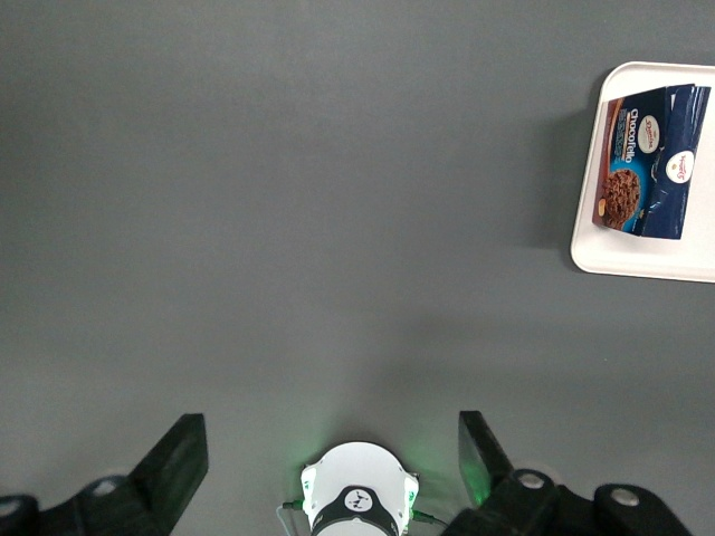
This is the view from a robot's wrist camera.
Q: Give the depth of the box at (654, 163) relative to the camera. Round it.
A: 0.43 m
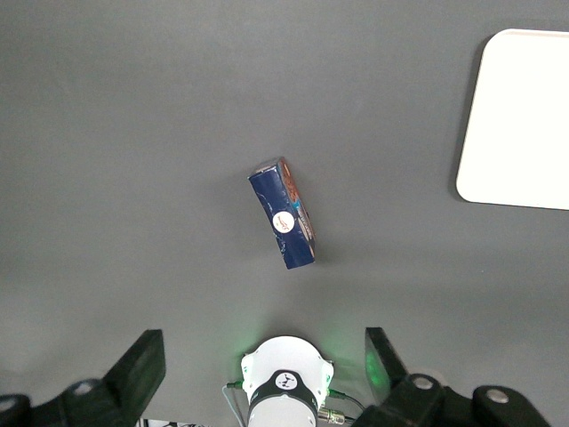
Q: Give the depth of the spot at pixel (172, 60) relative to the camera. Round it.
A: 0.53 m
